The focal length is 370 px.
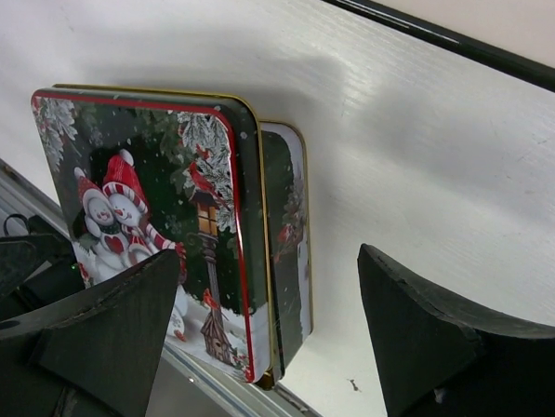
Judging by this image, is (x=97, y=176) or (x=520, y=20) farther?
(x=97, y=176)

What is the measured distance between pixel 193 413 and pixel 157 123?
462mm

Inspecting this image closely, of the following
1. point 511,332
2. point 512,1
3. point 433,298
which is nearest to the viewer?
point 511,332

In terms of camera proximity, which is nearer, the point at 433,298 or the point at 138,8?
the point at 433,298

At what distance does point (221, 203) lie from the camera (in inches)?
6.74

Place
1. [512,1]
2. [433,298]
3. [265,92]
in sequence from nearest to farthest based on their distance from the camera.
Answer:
[433,298]
[512,1]
[265,92]

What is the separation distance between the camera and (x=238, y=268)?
184mm

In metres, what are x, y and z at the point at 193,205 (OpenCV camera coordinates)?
(-0.041, -0.002, 0.182)

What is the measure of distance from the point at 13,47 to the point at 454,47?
13.89 inches

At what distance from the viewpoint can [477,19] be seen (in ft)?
0.43

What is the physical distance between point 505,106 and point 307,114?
89 millimetres

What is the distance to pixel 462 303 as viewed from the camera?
0.09m

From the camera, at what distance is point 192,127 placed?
161mm

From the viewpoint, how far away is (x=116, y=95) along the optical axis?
18.5cm

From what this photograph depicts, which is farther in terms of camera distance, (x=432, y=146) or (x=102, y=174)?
(x=102, y=174)

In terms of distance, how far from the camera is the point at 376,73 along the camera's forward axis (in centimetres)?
16.3

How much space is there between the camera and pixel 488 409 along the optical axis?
2.41 inches

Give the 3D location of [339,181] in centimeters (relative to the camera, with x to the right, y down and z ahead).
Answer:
(3.4, -1.5, 20.0)

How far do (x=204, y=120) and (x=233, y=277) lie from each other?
80 mm

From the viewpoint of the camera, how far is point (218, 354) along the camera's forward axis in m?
0.23

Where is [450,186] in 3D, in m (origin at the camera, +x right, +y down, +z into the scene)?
(0.080, -0.010, 0.168)

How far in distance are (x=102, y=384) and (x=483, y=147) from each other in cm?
15.9

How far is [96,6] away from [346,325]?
268 mm
